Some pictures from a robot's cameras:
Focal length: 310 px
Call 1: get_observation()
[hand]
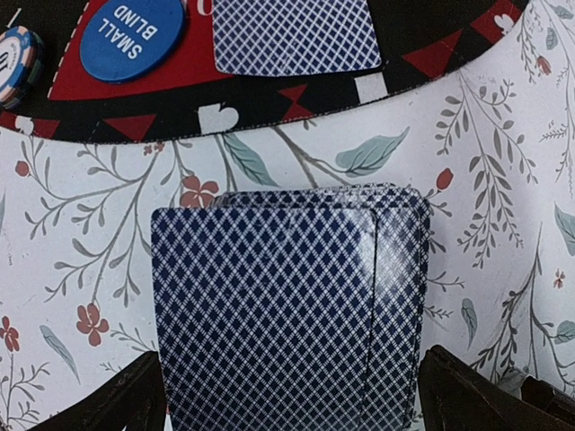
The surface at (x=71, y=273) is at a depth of 0.10 meters.
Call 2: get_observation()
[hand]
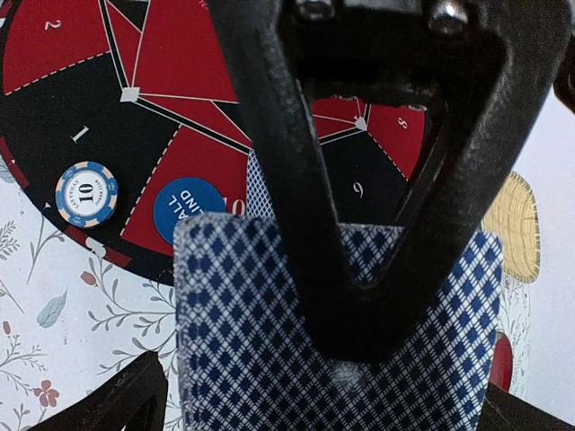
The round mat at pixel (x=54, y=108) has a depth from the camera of 0.16 meters.
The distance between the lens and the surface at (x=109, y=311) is 0.16 meters.
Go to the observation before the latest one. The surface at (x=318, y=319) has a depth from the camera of 0.08 meters.
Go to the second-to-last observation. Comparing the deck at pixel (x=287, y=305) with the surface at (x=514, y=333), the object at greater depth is the surface at (x=514, y=333).
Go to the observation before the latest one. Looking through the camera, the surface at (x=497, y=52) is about 0.11 meters away.
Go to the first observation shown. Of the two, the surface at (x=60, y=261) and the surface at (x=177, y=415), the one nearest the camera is the surface at (x=177, y=415).
